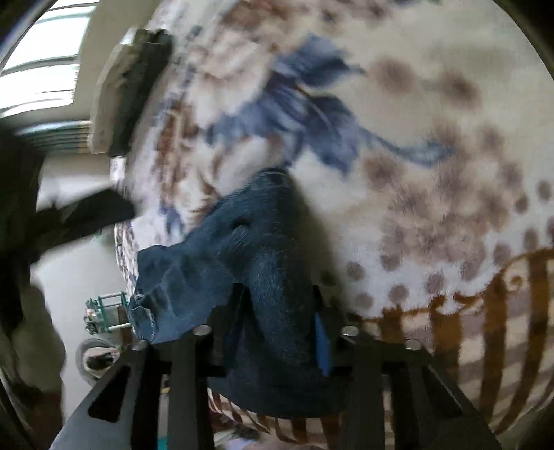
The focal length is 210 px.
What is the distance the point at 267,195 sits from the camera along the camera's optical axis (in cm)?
13.1

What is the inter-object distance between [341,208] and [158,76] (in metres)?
0.548

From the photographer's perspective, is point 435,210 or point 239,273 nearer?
point 435,210

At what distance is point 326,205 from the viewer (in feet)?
0.408

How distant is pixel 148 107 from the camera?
378 millimetres

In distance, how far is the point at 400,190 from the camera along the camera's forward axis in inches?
3.77

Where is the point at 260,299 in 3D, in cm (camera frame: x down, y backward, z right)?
(3.5, -11.1, -0.9)

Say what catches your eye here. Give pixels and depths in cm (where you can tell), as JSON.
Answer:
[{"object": "patterned bed cover", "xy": [432, 172], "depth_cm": 8.3}, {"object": "floor", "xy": [80, 277]}, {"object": "pants", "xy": [249, 242], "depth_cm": 12.7}]

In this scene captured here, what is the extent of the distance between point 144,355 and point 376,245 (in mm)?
122

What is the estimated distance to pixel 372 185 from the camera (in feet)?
0.346

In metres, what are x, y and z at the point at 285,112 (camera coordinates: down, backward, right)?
(-0.088, -0.135, 0.005)

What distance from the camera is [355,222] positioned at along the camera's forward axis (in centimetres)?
11.4

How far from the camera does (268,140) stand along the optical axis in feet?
0.482

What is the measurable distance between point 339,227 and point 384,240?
0.028 meters

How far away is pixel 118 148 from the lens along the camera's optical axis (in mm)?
477

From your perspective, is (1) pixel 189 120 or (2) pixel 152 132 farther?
(2) pixel 152 132

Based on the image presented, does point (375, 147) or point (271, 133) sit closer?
point (375, 147)

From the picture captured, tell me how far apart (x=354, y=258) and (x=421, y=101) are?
9.9 centimetres
